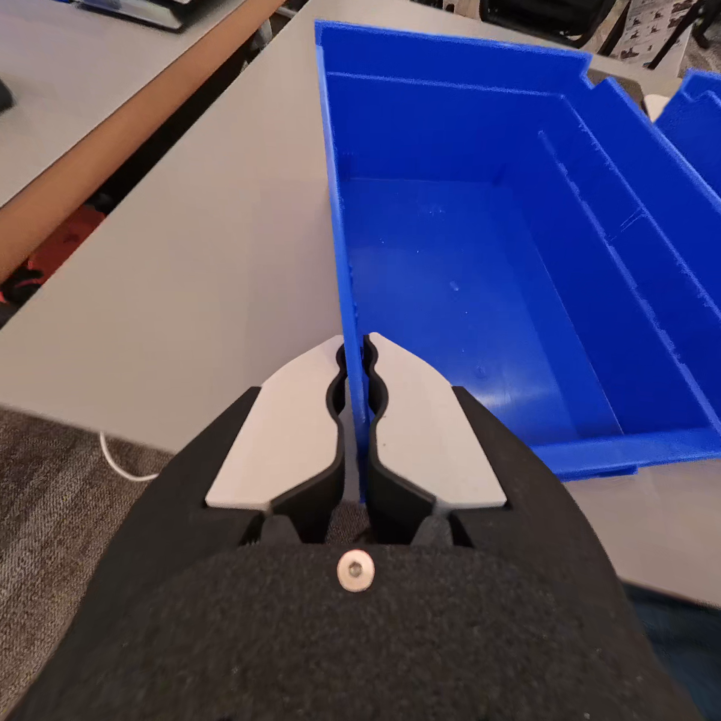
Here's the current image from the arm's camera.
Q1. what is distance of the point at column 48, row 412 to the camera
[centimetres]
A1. 17.3

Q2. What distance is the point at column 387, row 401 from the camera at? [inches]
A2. 3.5

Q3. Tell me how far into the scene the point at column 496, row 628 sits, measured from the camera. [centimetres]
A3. 4.3

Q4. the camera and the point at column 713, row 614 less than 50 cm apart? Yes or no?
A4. yes

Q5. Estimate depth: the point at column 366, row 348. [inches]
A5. 4.7

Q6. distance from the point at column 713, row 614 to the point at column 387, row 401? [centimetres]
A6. 41.4

